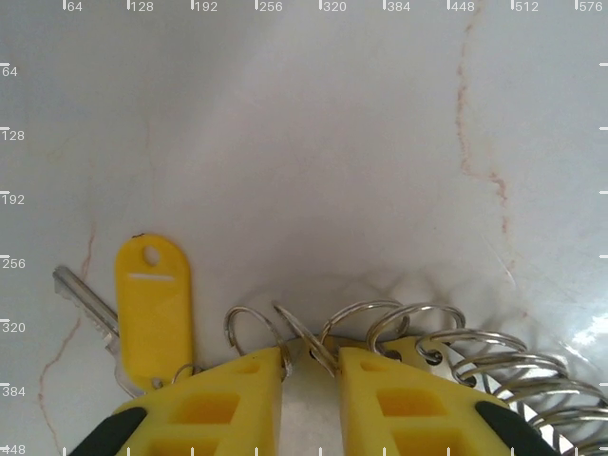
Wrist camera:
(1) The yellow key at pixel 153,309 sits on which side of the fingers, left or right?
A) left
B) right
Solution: A) left
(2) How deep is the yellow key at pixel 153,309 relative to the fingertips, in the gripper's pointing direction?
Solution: 1.6 cm
